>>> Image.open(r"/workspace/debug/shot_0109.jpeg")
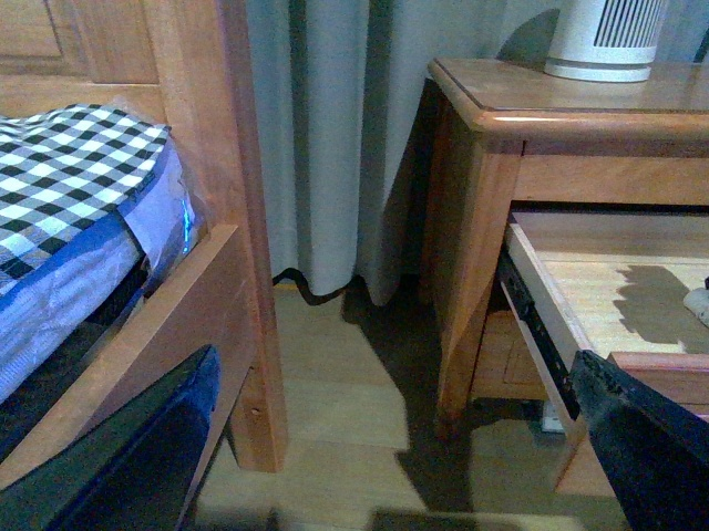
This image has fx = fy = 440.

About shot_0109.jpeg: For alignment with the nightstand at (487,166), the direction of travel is right.
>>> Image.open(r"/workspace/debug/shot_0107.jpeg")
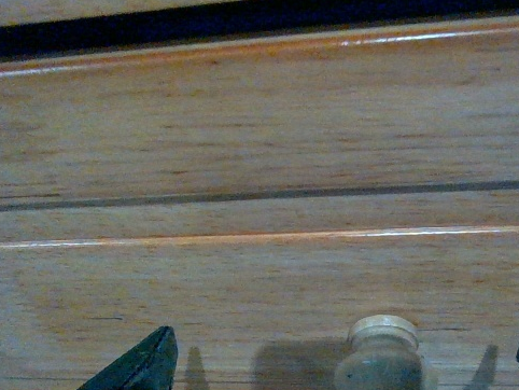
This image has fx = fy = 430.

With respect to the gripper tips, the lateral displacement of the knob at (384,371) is 10mm right.
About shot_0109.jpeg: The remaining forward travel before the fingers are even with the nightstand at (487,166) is 334mm.
